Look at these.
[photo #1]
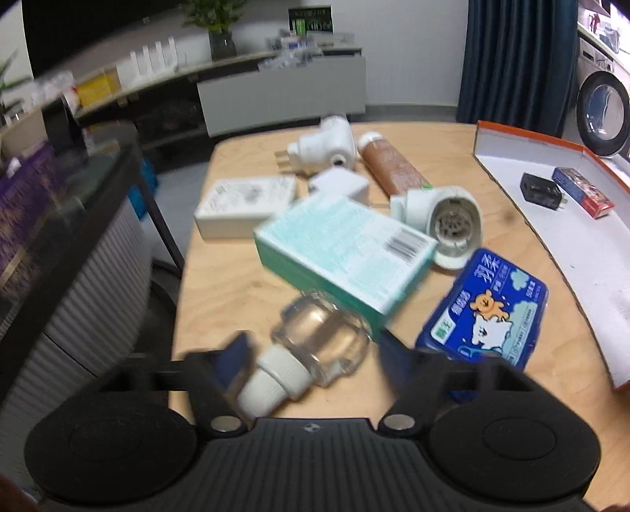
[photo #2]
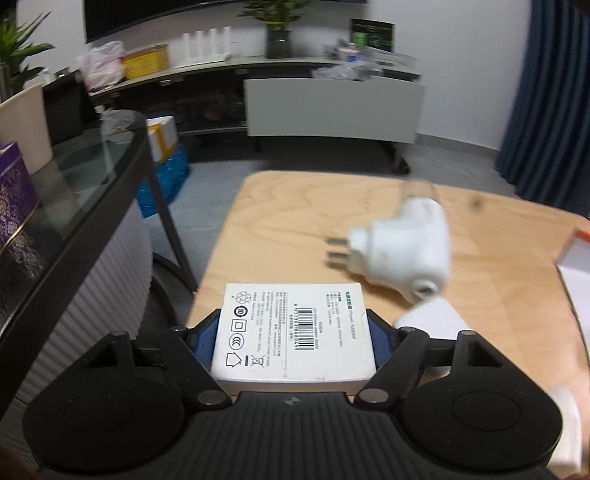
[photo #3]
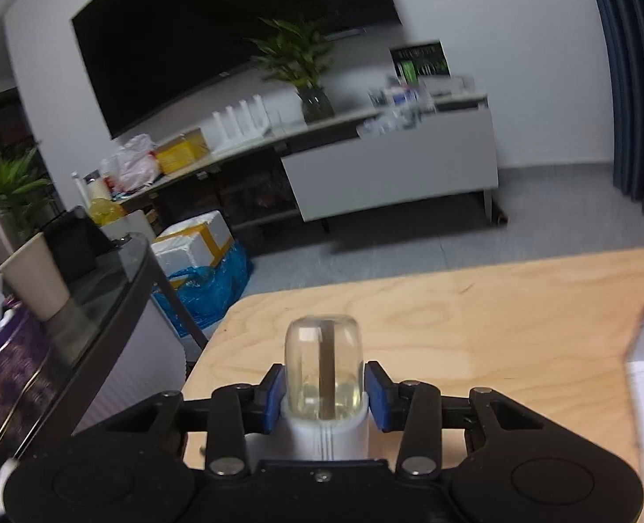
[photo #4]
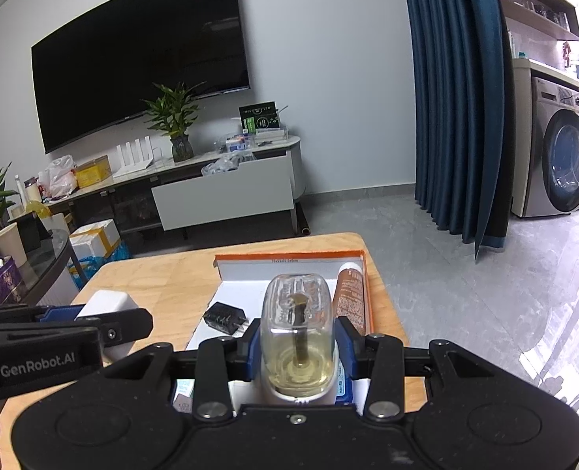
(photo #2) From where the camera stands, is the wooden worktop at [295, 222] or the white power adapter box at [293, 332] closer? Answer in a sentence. Weighing the wooden worktop at [295, 222] against the white power adapter box at [293, 332] for camera distance, the nearer is the white power adapter box.
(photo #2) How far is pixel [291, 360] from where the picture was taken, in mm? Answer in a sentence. The camera is separated from pixel [291, 360] by 114 mm.
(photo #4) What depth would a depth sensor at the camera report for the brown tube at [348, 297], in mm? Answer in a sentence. The distance between the lens and the brown tube at [348, 297] is 347 mm.
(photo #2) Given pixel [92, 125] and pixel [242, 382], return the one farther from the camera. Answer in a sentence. When pixel [92, 125] and pixel [242, 382] are compared by camera distance, the farther is pixel [92, 125].
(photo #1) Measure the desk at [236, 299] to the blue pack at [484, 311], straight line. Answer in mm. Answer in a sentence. Measured in 3D, the distance from the desk at [236, 299] to the blue pack at [484, 311] is 154 mm.
